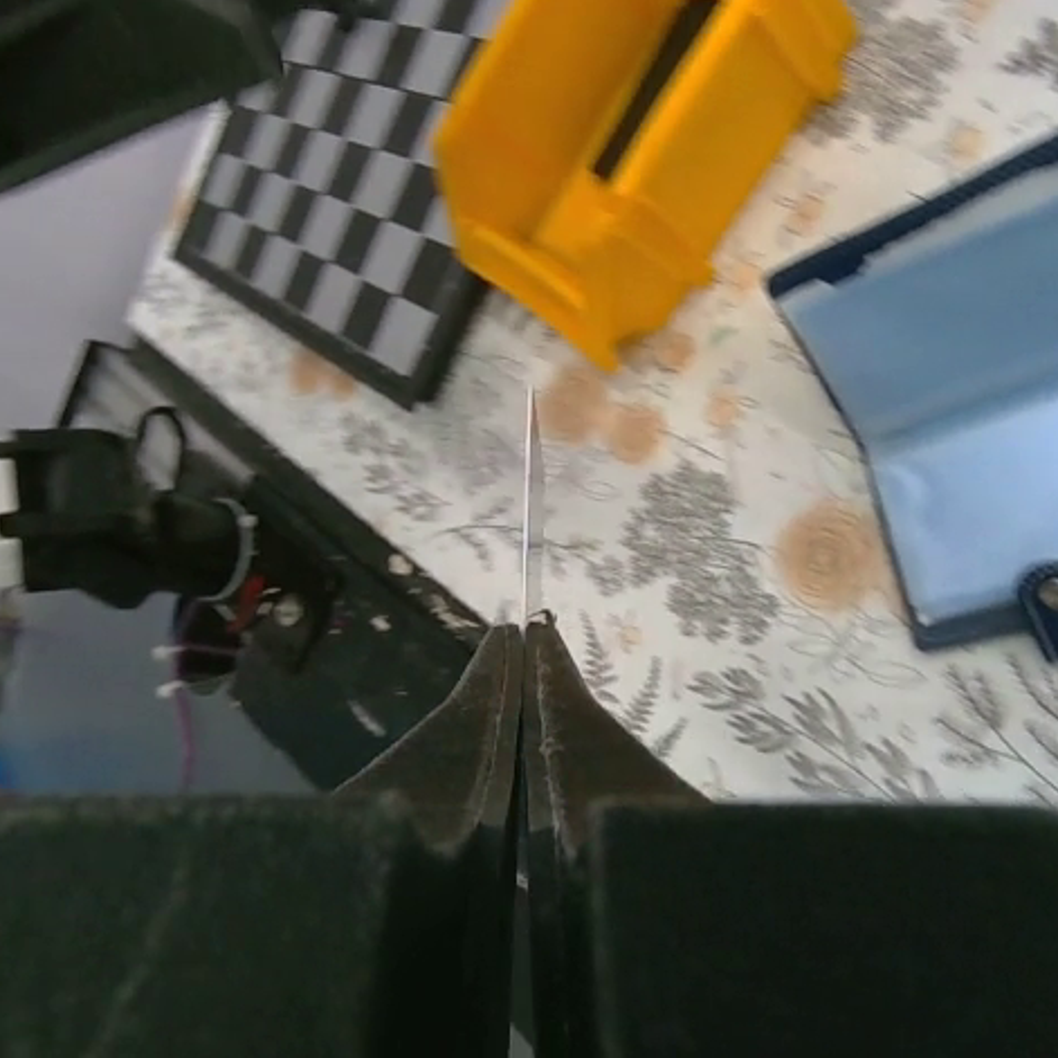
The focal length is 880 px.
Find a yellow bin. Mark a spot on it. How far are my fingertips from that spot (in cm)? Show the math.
Where the fingertips would meet: at (524, 645), depth ~ 14.9 cm
Yellow bin: at (609, 135), depth ~ 42.9 cm
Ahead = object depth - fingertip depth = 42.9 - 14.9 = 28.0 cm
Right of the fingertips ~ 3.9 cm
Down from the fingertips ~ -21.1 cm
Distance = sqrt(ahead**2 + right**2 + down**2) = sqrt(28.0**2 + 3.9**2 + (-21.1)**2) = 35.3 cm
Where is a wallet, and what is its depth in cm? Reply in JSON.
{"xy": [993, 340], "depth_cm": 28.0}
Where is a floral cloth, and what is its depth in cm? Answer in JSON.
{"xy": [719, 580], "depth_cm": 36.2}
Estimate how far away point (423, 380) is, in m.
0.46
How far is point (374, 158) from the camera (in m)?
0.51
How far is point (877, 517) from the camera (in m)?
0.33
